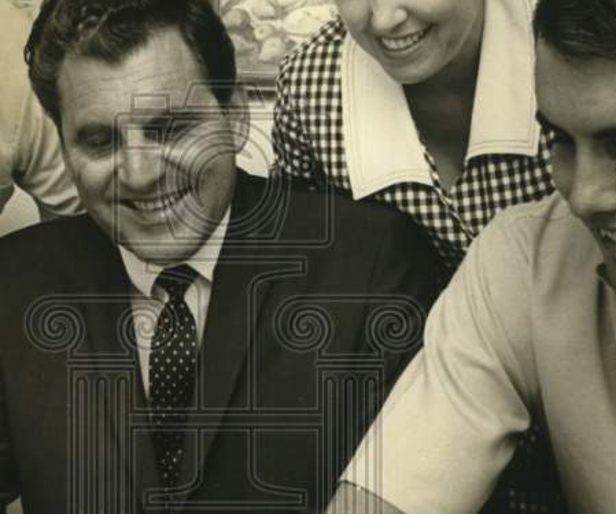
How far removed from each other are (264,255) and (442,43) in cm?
38

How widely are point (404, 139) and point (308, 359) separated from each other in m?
0.33

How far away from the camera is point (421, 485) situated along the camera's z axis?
2169 mm

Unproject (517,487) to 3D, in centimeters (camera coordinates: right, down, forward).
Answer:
(28, 31, 219)

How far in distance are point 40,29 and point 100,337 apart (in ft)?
1.44

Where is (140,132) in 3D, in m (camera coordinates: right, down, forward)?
(-0.23, -0.17, 2.17)

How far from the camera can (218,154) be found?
86.1 inches

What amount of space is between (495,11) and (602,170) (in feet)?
0.88

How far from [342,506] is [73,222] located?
54 centimetres

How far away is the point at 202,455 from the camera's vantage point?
2.19 m

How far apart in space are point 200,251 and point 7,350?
31 cm

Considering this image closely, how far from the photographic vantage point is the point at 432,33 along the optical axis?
7.26 ft

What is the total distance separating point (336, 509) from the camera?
218 centimetres

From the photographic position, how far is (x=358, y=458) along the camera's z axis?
2189mm

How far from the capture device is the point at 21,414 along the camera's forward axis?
220 centimetres

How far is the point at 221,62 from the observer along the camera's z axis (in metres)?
2.18

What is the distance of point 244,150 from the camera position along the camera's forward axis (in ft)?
7.19

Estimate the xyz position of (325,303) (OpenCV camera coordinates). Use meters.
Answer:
(0.02, 0.06, 2.20)
